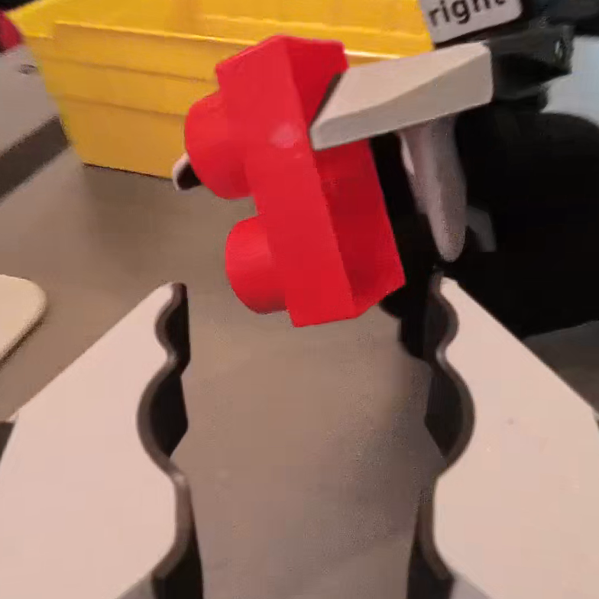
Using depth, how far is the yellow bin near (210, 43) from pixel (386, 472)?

roughly 252 millimeters

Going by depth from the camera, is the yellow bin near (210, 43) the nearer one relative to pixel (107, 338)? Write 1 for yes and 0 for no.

0

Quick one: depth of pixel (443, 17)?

roughly 265 millimeters

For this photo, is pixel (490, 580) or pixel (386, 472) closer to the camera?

pixel (490, 580)

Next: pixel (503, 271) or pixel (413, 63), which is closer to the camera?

pixel (413, 63)

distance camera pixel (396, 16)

roughly 506 millimeters

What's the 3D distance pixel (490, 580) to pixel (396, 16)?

roughly 510 millimeters

